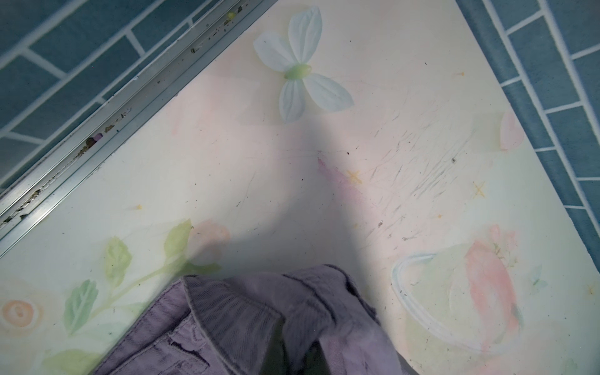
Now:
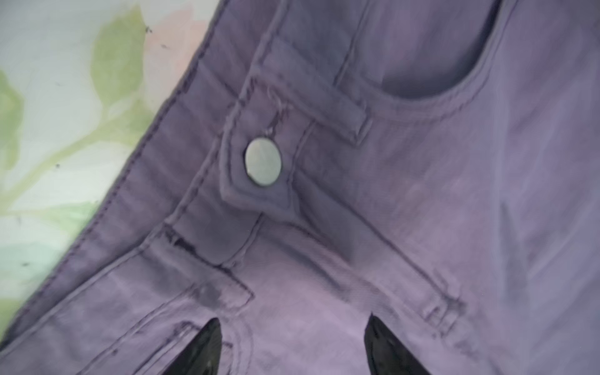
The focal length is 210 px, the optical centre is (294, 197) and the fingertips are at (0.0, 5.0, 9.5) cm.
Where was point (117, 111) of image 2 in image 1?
[172, 260]
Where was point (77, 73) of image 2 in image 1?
[158, 244]
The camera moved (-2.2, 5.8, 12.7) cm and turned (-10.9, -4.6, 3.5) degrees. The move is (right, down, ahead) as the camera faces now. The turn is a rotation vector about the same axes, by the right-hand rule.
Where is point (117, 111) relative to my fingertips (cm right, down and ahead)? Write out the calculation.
In image 1: (172, 260)
Lens distortion: small, but non-square pixels can throw off triangulation
Depth ~ 9.1 cm
Right of the camera ~ -7.6 cm
Down from the camera ~ -3.5 cm
From the fingertips = (right, down, depth) - fingertips = (-7.6, -3.5, 9.1) - (0.0, 5.0, 9.5) = (-7.6, -8.5, -0.4) cm
Between the fingers? no
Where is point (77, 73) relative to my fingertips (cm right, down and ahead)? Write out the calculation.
In image 1: (158, 244)
Lens distortion: small, but non-square pixels can throw off triangulation
Depth ~ 8.6 cm
Right of the camera ~ -8.8 cm
Down from the camera ~ -4.8 cm
From the fingertips = (right, down, depth) - fingertips = (-8.8, -4.8, 8.6) - (0.0, 5.0, 9.5) = (-8.8, -9.8, -0.9) cm
Between the fingers? no
